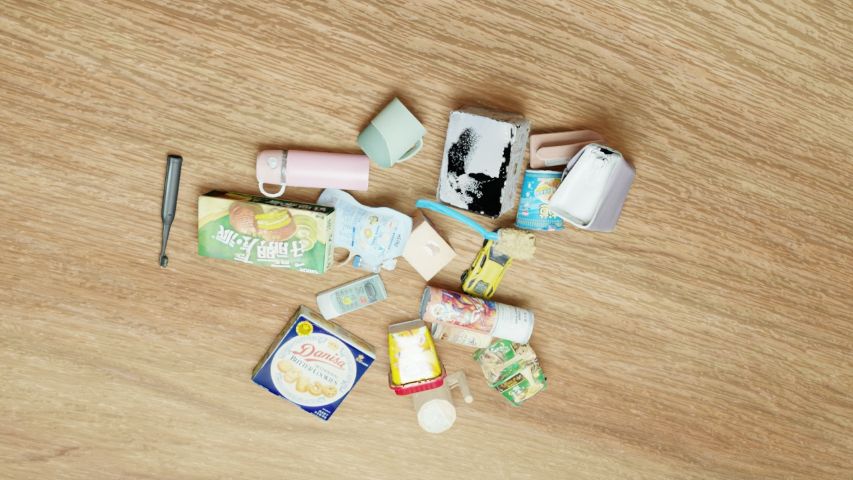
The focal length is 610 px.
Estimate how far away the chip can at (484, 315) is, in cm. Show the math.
Edge pixels: (421, 301), (533, 328)
Physical span parallel to the image plane: about 22.5 cm
Span in pixels = sqrt((533 - 421)^2 + (328 - 301)^2) = 115 px
Depth = focal length * physical span / span in pixels = 610 * 22.5 / 115 = 119.3 cm
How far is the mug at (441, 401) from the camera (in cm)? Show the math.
Edge pixels: (417, 419), (470, 390)
Physical span parallel to the image plane: about 12.4 cm
Span in pixels = sqrt((470 - 417)^2 + (419 - 390)^2) = 60 px
Depth = focal length * physical span / span in pixels = 610 * 12.4 / 60 = 126.1 cm
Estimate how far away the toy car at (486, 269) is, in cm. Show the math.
Edge pixels: (494, 242), (463, 291)
Physical span parallel to the image plane: about 11.6 cm
Span in pixels = sqrt((494 - 463)^2 + (291 - 242)^2) = 58 px
Depth = focal length * physical span / span in pixels = 610 * 11.6 / 58 = 122.0 cm
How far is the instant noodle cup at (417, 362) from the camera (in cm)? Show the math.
Edge pixels: (416, 319), (416, 393)
Physical span parallel to the image plane: about 14.8 cm
Span in pixels = 393 - 319 = 74 px
Depth = focal length * physical span / span in pixels = 610 * 14.8 / 74 = 122.0 cm
